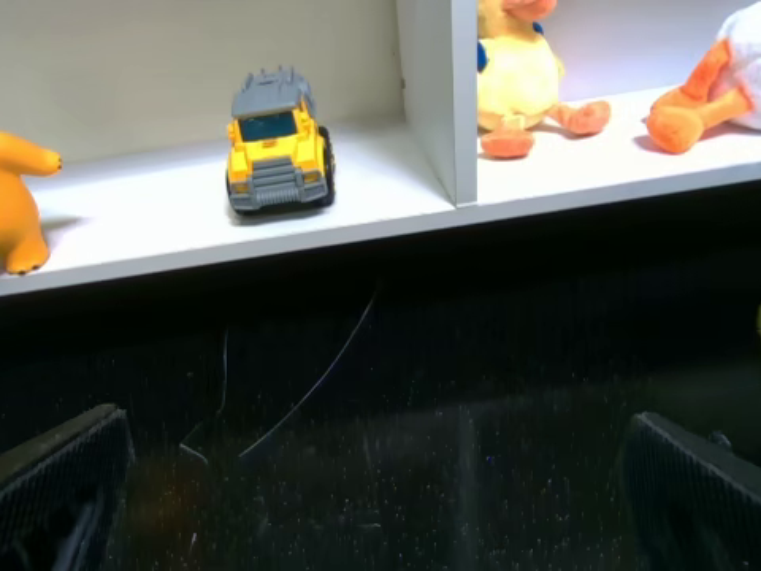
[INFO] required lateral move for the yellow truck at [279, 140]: left
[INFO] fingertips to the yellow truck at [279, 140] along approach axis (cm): 22.7
